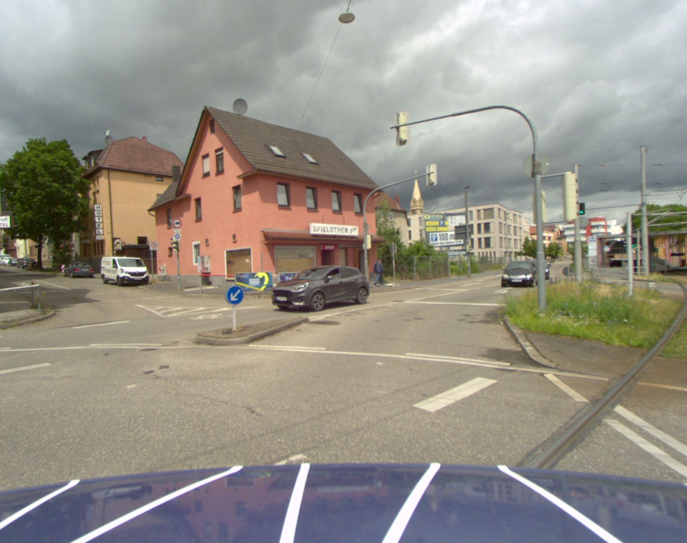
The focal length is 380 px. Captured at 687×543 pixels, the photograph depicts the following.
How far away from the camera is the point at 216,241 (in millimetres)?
22874

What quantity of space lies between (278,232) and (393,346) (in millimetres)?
13602

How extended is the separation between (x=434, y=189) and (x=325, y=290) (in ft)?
30.1

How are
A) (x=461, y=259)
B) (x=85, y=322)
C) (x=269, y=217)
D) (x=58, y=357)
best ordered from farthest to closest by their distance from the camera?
(x=461, y=259) > (x=269, y=217) > (x=85, y=322) > (x=58, y=357)

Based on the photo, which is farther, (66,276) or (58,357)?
(66,276)

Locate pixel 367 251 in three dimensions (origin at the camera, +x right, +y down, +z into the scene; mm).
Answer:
(1242, -1099, 21655)

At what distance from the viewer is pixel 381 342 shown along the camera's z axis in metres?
8.82

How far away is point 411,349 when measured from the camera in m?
8.10

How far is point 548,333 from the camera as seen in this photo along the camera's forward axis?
8789 millimetres

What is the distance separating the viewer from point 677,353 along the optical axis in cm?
812

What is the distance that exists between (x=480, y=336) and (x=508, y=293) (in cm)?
1414

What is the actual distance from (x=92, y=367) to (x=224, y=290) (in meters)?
15.0

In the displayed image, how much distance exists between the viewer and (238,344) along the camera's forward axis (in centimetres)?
746

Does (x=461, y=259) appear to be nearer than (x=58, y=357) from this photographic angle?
No

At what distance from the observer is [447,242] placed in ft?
154

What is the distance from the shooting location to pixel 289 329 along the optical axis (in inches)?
362

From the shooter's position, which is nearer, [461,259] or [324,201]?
[324,201]

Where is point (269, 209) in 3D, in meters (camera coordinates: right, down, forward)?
(-4.04, -3.29, 20.19)

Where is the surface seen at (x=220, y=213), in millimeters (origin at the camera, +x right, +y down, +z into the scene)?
(-7466, -3478, 22428)

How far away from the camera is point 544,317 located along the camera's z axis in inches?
388

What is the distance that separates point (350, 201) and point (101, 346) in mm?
19159

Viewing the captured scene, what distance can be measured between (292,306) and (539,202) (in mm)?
7434

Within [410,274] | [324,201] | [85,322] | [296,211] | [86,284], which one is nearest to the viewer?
[85,322]
